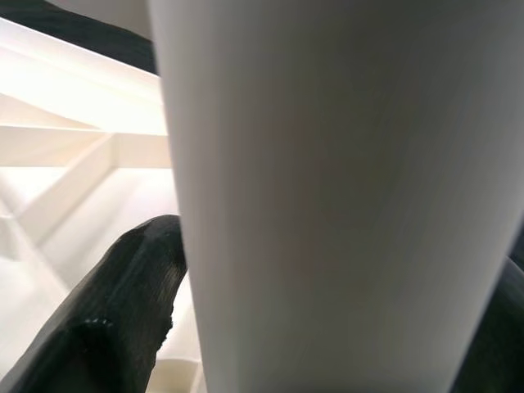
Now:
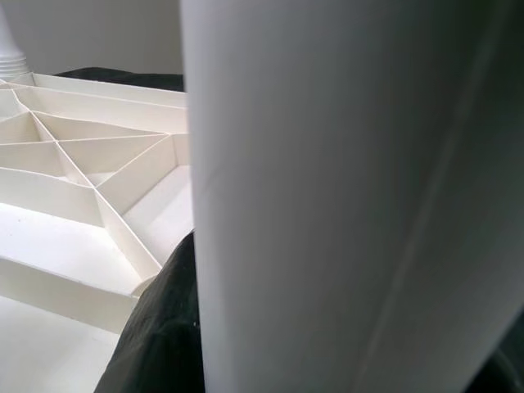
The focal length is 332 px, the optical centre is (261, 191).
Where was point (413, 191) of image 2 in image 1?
out of view
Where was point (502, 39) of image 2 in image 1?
out of view
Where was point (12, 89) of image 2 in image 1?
out of view
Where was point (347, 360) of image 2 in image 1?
out of view
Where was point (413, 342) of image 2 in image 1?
out of view
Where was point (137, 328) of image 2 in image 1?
on the gripper
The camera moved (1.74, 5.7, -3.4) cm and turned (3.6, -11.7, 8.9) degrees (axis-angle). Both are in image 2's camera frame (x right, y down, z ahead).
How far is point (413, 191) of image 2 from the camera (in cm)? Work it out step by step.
Same point in image 1: out of view, so can't triangulate
Depth by eye: about 5.0 cm
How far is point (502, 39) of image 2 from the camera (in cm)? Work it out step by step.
Same point in image 1: out of view, so can't triangulate
Depth by eye: about 4.3 cm
